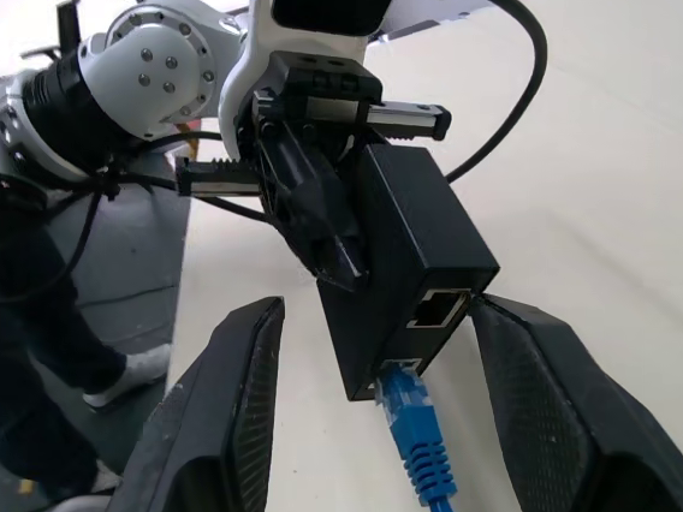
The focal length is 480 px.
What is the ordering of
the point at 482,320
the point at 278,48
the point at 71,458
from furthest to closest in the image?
the point at 71,458, the point at 278,48, the point at 482,320

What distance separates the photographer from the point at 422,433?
0.359 ft

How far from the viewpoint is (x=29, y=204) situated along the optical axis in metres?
0.255

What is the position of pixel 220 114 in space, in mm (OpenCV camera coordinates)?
(-46, -54, 180)

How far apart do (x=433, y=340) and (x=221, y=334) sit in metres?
0.054

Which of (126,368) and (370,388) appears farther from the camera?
(126,368)

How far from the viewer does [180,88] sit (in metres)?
0.225

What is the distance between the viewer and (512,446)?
0.081 metres

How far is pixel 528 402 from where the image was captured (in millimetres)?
74

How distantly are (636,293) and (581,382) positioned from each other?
0.212 m

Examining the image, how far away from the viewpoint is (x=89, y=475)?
0.915 m

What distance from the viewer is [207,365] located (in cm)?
7.1

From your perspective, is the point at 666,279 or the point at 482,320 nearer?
the point at 482,320

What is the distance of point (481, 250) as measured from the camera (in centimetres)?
9.7

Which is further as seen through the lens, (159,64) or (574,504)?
(159,64)

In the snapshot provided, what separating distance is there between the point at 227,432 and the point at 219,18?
22.1 centimetres

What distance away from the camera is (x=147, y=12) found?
8.43 inches

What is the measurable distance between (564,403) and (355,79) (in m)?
0.121

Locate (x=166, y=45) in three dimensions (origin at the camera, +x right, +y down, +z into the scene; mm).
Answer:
(-80, -96, 214)

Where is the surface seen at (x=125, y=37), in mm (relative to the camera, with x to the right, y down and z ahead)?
(-98, -99, 213)

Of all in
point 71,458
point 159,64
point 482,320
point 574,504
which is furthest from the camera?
point 71,458

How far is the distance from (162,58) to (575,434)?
22.3cm
